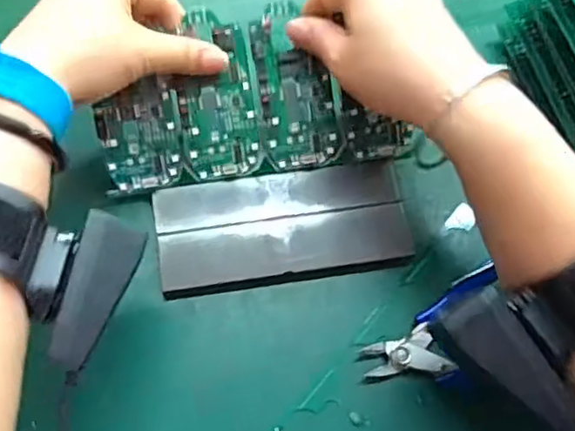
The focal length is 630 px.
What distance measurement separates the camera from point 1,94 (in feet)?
0.875

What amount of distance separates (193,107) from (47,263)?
144 millimetres

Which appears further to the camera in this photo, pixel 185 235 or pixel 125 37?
pixel 185 235

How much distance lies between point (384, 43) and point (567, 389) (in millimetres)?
182

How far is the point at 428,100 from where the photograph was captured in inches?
11.89

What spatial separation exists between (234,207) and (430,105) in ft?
0.433

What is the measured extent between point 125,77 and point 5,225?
110mm

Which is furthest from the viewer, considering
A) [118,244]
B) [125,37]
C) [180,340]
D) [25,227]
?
[180,340]

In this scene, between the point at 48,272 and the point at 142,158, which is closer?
the point at 48,272

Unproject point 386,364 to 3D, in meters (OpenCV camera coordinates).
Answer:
(0.055, 0.084, 0.354)

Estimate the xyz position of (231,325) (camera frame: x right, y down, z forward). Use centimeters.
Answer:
(-3.3, 6.3, 35.9)

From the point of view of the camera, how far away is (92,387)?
33.5 cm

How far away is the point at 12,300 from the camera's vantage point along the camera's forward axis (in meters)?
0.249

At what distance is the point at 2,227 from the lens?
244 mm

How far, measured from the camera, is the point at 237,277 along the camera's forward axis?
0.361 m

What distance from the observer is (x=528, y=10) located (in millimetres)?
404

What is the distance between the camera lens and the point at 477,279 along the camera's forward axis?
0.362 m

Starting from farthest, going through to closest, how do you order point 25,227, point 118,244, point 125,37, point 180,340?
1. point 180,340
2. point 125,37
3. point 118,244
4. point 25,227

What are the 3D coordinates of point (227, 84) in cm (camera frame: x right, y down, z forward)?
(-3.6, -7.8, 37.5)

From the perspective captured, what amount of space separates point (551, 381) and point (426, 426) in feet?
0.273

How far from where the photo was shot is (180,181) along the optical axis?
0.375 metres

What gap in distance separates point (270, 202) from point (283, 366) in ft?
0.319

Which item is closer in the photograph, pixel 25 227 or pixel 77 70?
pixel 25 227
